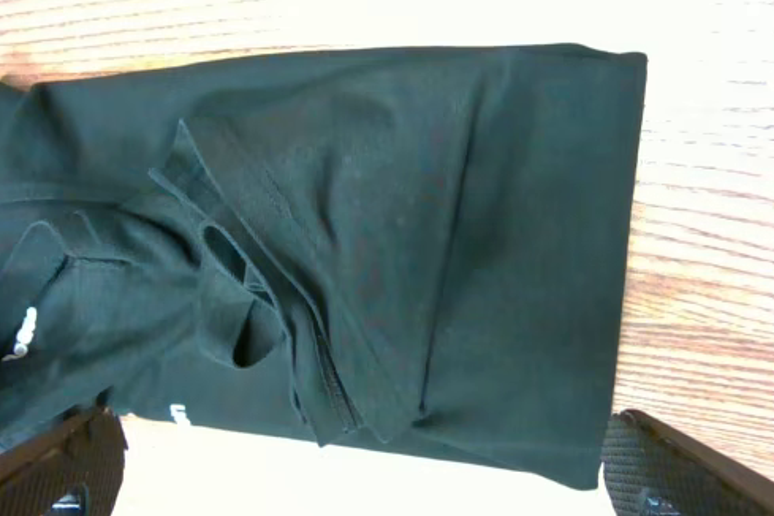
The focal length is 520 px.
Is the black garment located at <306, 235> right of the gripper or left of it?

Left

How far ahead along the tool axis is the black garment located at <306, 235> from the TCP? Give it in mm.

Approximately 142 mm

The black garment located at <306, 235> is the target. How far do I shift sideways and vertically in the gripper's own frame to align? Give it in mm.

26 mm to the left, 20 mm down

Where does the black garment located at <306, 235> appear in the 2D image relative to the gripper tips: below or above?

Above

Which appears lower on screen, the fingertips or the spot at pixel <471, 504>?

The spot at pixel <471, 504>

